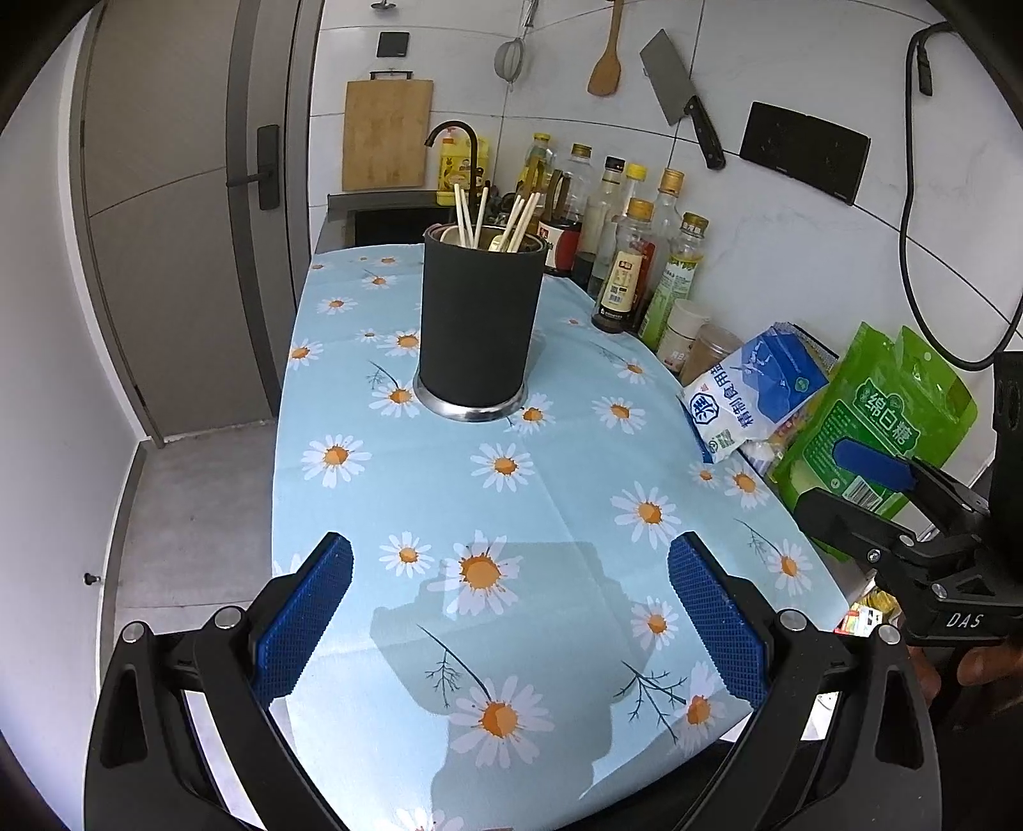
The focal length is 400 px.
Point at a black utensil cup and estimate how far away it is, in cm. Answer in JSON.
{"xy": [481, 295], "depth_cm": 30.1}
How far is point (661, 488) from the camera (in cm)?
34.9
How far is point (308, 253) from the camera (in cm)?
108.2
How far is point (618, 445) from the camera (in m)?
0.383
